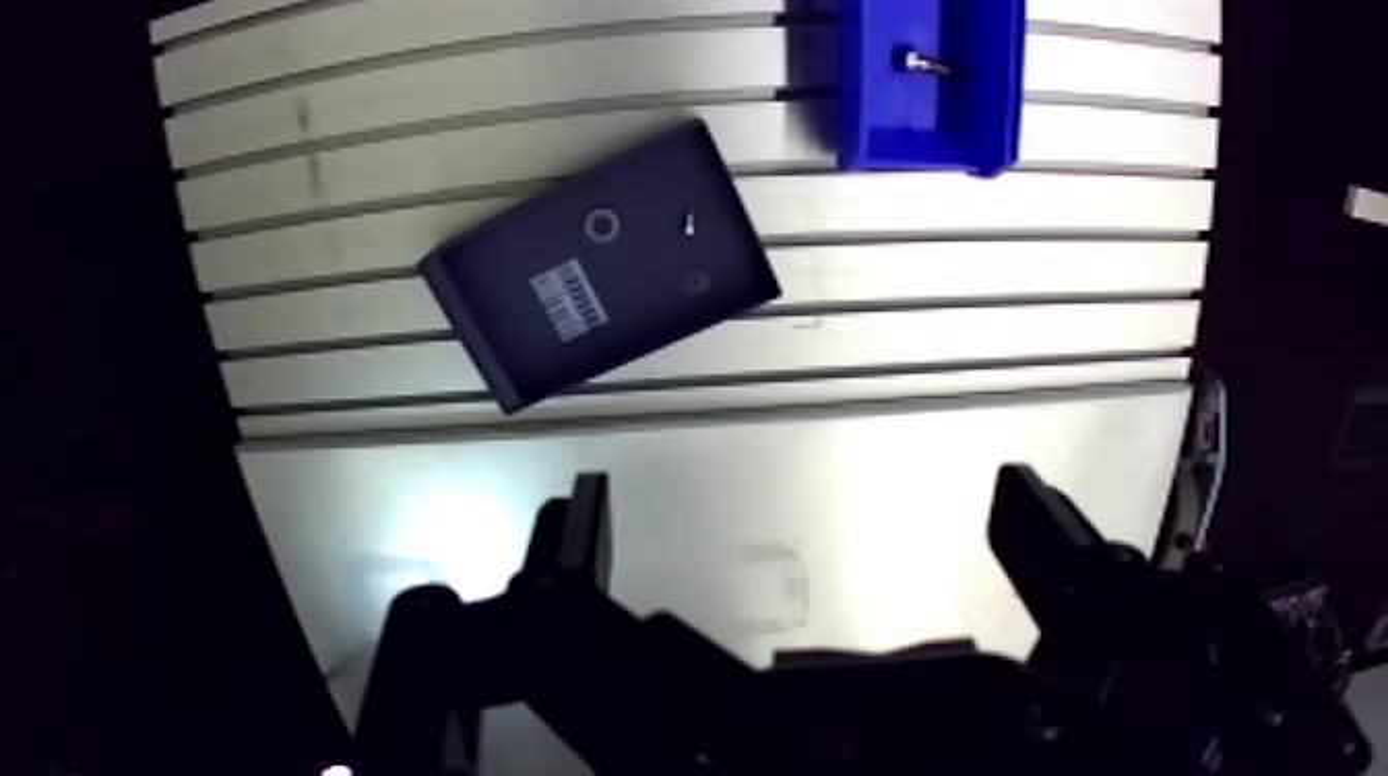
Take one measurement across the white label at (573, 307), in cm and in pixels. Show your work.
Actual size ≈ 4.9 cm
Opposite edges: (553, 269), (586, 331)
Apparent size = √((586 − 553)² + (331 − 269)²) = 70 px
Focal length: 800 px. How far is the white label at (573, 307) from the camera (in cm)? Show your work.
Distance = focal length × actual size ÷ apparent size = 800 × 4.9 ÷ 70 = 56.0 cm
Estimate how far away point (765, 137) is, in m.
0.496
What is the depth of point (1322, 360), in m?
1.503
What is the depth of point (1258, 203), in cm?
134.4
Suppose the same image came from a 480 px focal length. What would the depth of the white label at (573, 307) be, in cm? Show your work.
Distance = focal length × actual size ÷ apparent size = 480 × 4.9 ÷ 70 = 33.6 cm
